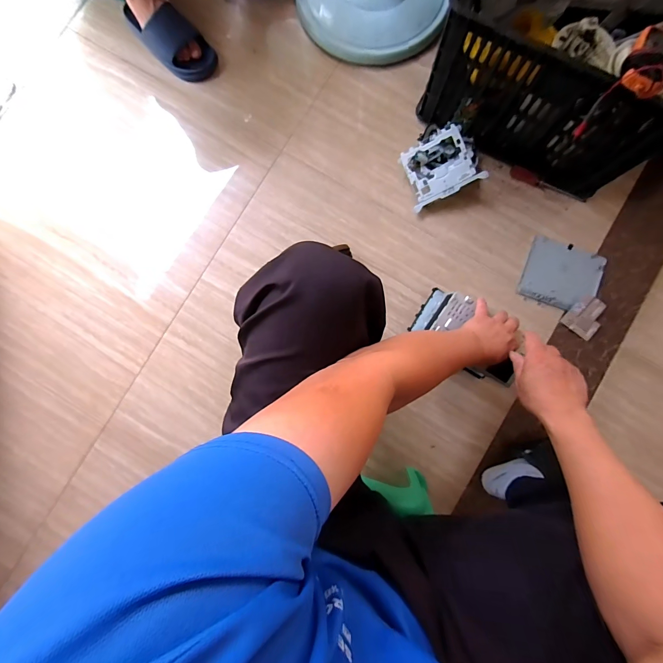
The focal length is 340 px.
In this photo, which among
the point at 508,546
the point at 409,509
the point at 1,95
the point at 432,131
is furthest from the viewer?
the point at 1,95

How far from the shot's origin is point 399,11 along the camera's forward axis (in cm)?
85.9

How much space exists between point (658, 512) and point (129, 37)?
1416mm

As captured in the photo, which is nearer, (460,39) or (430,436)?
(460,39)

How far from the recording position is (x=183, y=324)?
2.743ft

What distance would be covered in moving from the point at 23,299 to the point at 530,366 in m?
1.12

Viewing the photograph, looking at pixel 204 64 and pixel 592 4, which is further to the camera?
pixel 204 64

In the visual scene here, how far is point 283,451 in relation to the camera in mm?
220

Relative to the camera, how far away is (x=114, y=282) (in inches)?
33.75

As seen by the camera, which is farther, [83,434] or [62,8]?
[62,8]

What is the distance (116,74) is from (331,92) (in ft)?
1.89

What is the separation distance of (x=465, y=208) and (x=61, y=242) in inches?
40.34

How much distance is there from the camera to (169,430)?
0.81 m

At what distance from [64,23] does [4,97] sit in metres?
0.26

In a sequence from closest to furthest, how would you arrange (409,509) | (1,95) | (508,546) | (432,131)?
(508,546) → (409,509) → (432,131) → (1,95)

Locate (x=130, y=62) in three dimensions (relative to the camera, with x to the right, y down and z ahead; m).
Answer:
(-0.532, -0.713, 0.907)

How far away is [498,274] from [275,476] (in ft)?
2.65

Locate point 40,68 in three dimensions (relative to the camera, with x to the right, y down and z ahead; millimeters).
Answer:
(-792, -716, 931)

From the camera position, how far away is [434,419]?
82.0cm

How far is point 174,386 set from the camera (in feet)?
2.70

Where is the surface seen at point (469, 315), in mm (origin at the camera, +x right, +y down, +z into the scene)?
(252, -30, 623)

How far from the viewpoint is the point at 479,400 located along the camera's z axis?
2.650 ft

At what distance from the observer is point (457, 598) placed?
16.21 inches
